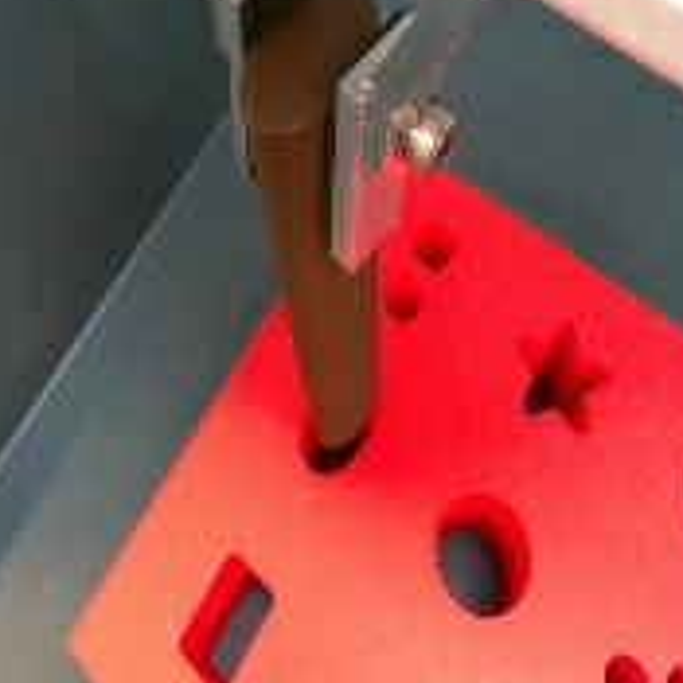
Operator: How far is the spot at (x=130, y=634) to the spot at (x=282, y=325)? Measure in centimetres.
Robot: 11.6
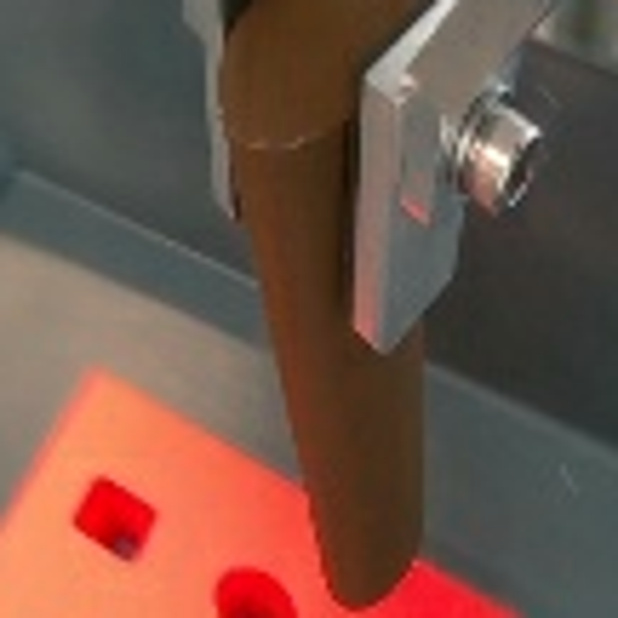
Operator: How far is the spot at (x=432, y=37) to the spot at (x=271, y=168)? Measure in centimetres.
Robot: 2.5
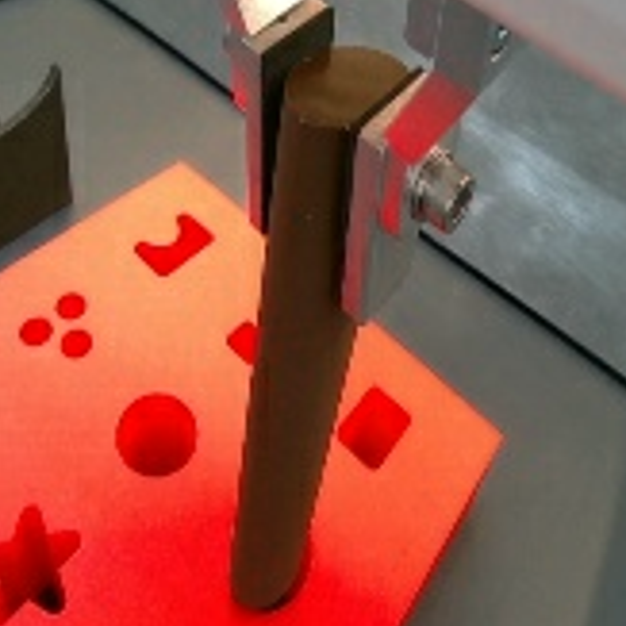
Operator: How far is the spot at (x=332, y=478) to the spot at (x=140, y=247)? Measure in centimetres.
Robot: 14.8
